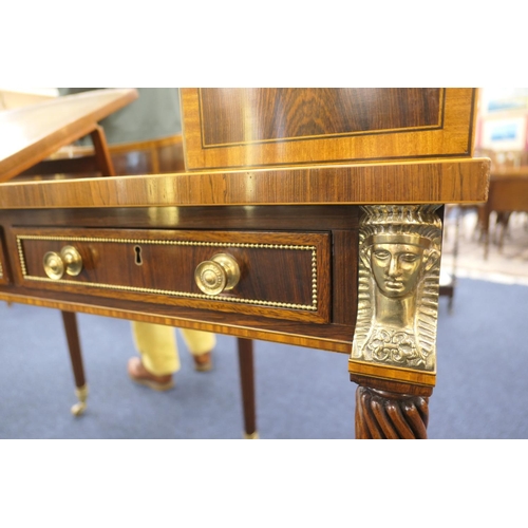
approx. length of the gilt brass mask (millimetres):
123
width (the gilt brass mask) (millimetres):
56
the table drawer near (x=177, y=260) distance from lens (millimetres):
482
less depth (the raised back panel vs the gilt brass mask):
gilt brass mask
